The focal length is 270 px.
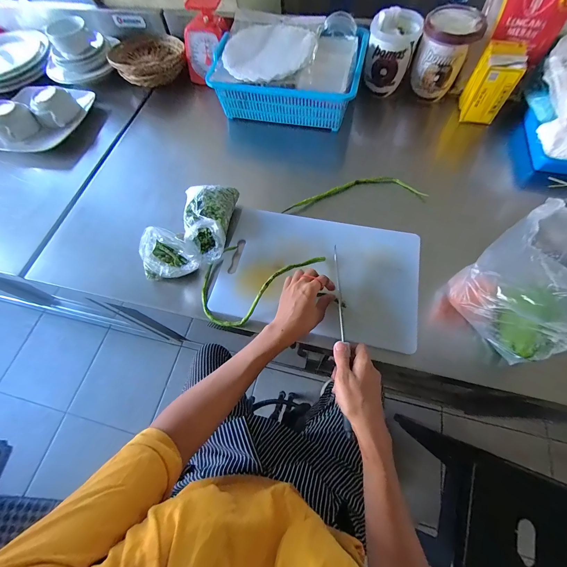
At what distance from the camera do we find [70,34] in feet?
2.350

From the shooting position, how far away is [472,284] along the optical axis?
0.392m

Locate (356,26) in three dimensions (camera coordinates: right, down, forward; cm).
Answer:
(17.6, -62.2, 64.7)

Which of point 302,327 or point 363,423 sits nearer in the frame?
point 363,423

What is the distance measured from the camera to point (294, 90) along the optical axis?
59.8 cm

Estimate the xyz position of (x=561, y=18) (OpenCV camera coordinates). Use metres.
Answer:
(0.579, -0.552, 0.558)

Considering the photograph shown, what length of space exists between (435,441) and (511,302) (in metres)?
0.690

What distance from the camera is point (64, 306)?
4.008 ft

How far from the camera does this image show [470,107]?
612 mm

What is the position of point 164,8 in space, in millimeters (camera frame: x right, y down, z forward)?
(-328, -759, 739)

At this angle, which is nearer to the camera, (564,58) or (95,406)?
(564,58)

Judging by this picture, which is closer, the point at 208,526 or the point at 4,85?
the point at 208,526

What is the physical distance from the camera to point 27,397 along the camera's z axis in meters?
1.323

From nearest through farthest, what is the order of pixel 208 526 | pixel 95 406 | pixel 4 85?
pixel 208 526 < pixel 4 85 < pixel 95 406

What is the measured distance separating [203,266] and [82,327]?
4.308 ft

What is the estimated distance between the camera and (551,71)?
1.730 feet

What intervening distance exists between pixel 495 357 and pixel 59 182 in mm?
963

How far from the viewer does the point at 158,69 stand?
27.88 inches

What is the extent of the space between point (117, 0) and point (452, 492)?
1.616m

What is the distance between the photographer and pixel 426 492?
0.951 metres

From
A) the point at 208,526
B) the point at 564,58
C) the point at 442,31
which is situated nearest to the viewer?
the point at 208,526

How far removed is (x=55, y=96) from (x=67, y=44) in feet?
0.601

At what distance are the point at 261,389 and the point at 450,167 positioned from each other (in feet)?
3.527
